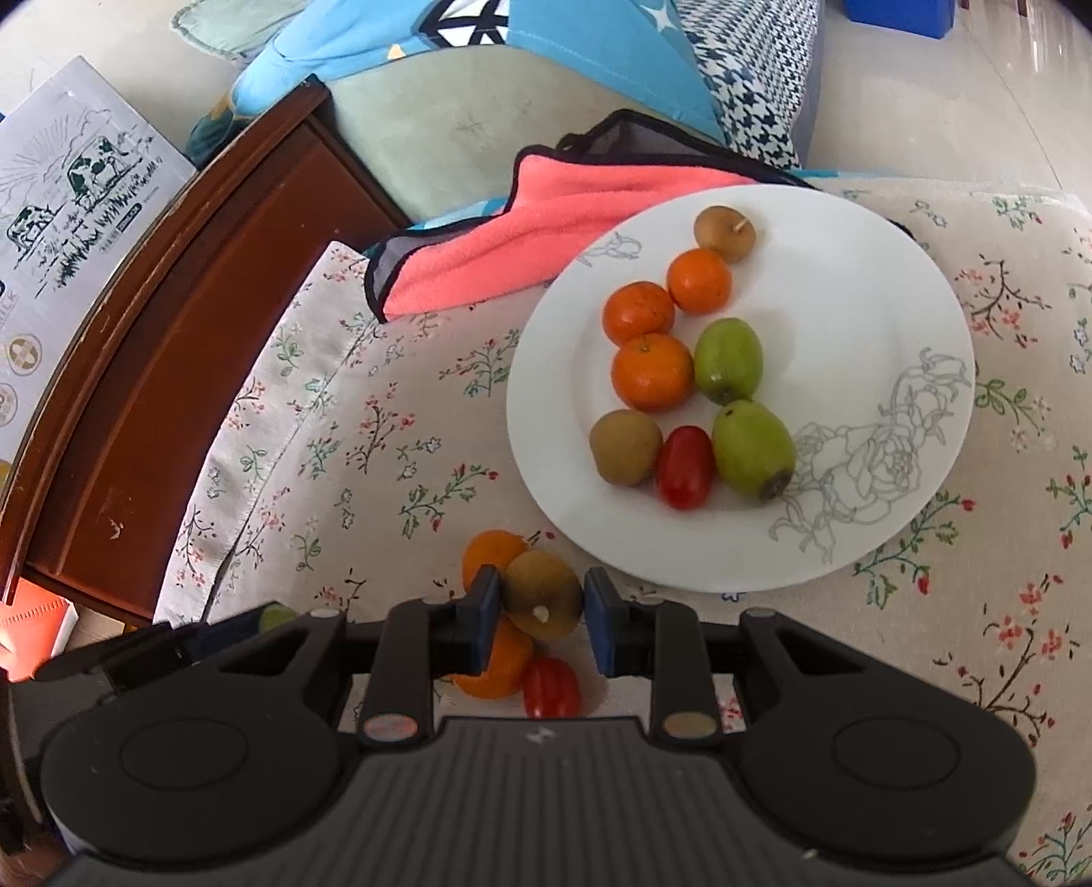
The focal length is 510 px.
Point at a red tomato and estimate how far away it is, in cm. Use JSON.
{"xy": [684, 466], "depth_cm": 17.1}
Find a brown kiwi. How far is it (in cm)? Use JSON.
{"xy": [544, 598], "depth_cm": 13.4}
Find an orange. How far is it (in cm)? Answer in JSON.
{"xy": [654, 368], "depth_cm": 18.8}
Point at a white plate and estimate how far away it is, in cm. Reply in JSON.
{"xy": [854, 315], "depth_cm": 17.6}
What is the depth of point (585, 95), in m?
0.27
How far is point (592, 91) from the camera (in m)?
0.26
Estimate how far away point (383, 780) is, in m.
0.05
